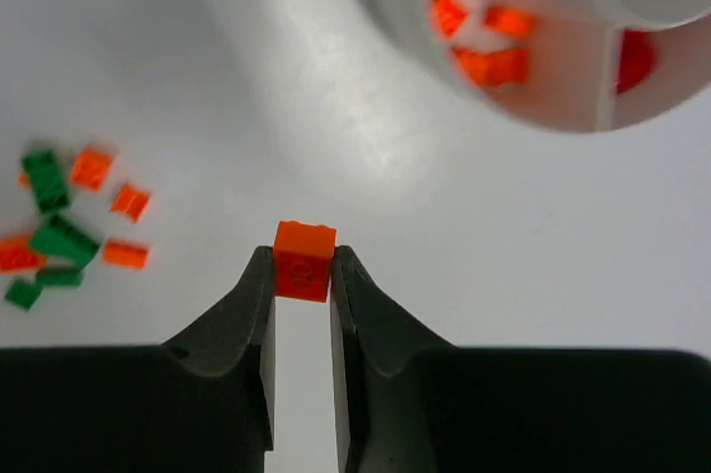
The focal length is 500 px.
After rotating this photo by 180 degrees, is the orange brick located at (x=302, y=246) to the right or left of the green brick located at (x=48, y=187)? left
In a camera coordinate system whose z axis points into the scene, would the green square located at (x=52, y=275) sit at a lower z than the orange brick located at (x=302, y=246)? no
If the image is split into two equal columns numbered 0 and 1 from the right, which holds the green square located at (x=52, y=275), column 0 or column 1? column 1
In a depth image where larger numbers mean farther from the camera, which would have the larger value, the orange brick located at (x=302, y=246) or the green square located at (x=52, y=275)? the green square
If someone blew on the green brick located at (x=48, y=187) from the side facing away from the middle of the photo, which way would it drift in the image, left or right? right
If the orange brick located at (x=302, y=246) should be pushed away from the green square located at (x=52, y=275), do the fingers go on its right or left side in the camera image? left
